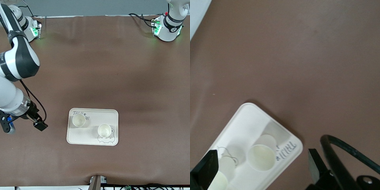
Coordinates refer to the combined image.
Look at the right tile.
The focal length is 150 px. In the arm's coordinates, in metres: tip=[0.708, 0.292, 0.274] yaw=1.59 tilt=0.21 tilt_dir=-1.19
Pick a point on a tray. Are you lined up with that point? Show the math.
Tray: at (249, 118)
Spot straight below the gripper: (287, 98)
Error right in the image: about -0.111 m
Error up in the image: about -0.064 m
Image right, in the arm's axes = (cos(yaw), sin(yaw)) = (cos(1.59), sin(1.59)) = (-0.019, 1.000)
Image up, in the arm's axes = (-sin(yaw), cos(yaw)) = (-1.000, -0.019)
Move = error right * image right + error up * image up = -0.111 * (-0.019, 1.000) + (-0.064) * (-1.000, -0.019) = (0.066, -0.110) m
Goal = tip + move = (0.708, 0.292) + (0.066, -0.110) = (0.774, 0.182) m
Length of the move = sqrt(0.066^2 + (-0.110)^2) = 0.128 m
Lined up (within 0.02 m)? 0.128 >= 0.02, so no
